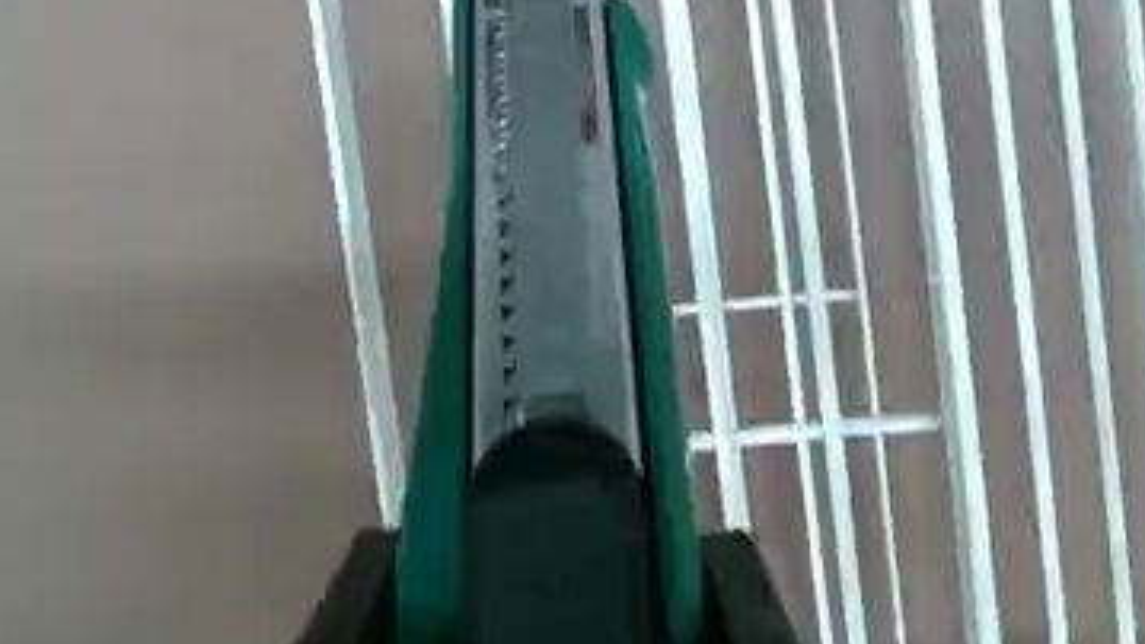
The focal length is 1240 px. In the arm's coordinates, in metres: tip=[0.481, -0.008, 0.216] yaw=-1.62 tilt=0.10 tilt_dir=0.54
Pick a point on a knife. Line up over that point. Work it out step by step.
Knife: at (543, 234)
Spot straight below the gripper: (567, 578)
Offset right in the image ≈ -0.003 m
Offset up in the image ≈ 0.043 m
Image right, in the arm's axes = (cos(yaw), sin(yaw)) = (cos(-1.62), sin(-1.62)) = (-0.049, -0.999)
Image up, in the arm's axes = (-sin(yaw), cos(yaw)) = (0.999, -0.049)
Move = offset right * image right + offset up * image up = -0.003 * (-0.049, -0.999) + 0.043 * (0.999, -0.049) = (0.043, 0.001) m
Target = tip + move = (0.481, -0.008) + (0.043, 0.001) = (0.524, -0.007) m
Distance to move = sqrt(0.043^2 + 0.001^2) = 0.043 m
Already lined up (within 0.02 m)? 0.043 >= 0.02, so no
